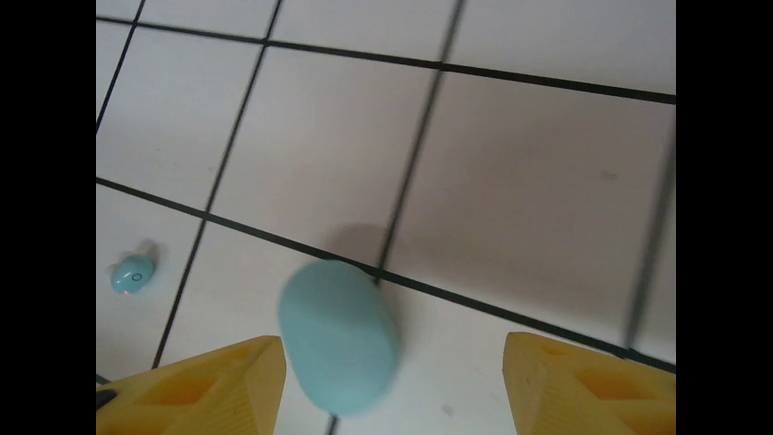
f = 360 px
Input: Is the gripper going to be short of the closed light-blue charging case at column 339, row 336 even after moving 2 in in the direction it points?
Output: no
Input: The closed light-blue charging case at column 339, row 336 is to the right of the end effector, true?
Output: no
